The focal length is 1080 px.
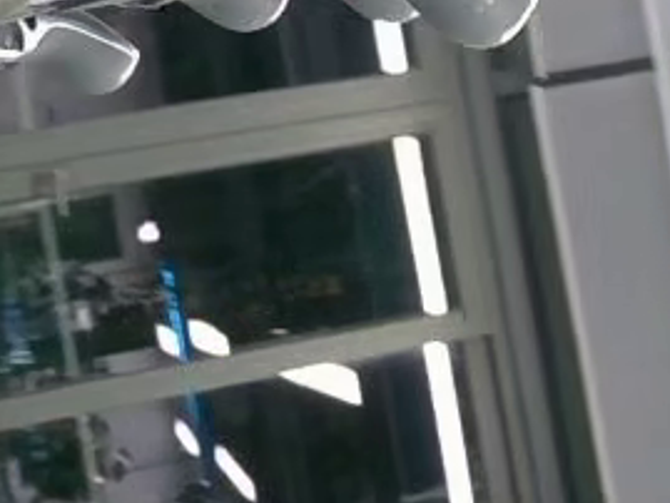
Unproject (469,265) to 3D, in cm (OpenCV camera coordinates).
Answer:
(33.2, 3.8, 274.2)

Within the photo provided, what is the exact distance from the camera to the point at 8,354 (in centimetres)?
257.9

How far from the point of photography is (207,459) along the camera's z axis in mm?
2680

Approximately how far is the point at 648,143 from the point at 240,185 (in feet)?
3.25

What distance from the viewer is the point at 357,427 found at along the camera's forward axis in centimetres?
275.6

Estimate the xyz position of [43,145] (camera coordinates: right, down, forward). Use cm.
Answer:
(-70.5, -25.4, 255.1)

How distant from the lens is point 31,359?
2.59 meters

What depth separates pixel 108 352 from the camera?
263.2 cm

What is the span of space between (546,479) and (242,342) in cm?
84.6

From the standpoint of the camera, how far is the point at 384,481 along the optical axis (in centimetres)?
276.7

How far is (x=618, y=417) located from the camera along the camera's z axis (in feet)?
8.51

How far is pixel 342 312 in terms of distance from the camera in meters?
2.76

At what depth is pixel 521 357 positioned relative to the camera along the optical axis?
2753 mm

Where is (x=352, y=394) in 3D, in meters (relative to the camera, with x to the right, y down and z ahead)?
(0.039, 0.370, 2.755)
